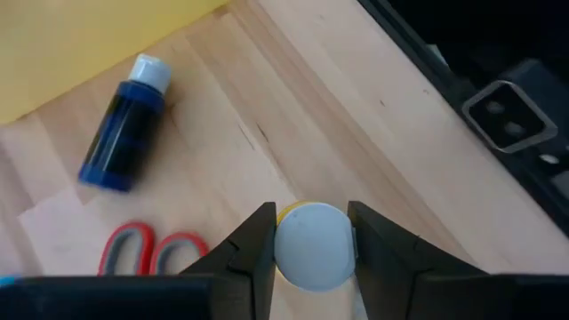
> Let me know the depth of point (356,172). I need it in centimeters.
21 cm
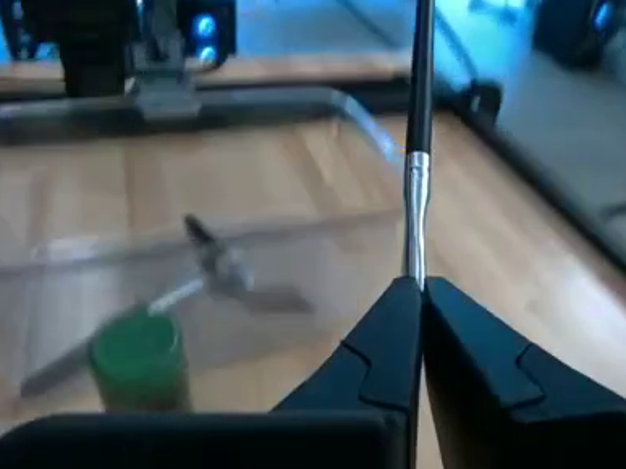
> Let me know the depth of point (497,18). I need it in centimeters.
391 cm
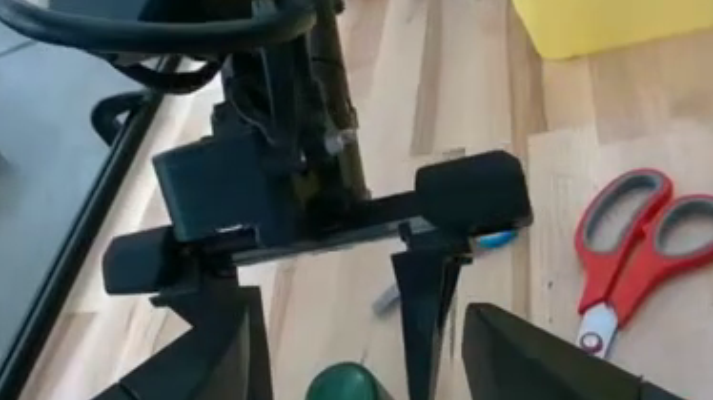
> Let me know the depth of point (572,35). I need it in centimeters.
46 cm
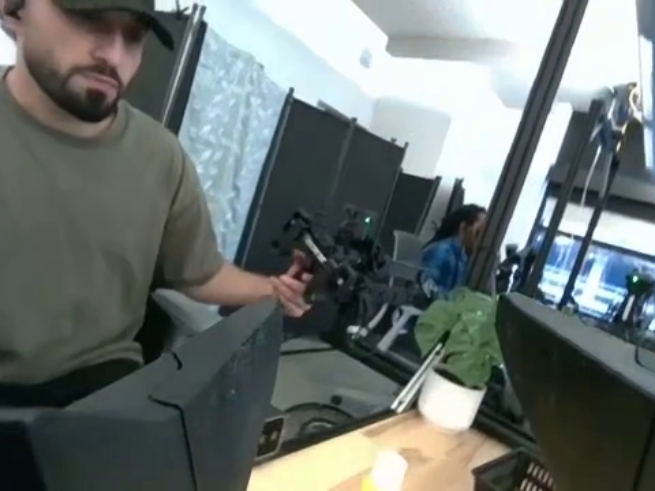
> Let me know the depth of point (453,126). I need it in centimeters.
456 cm
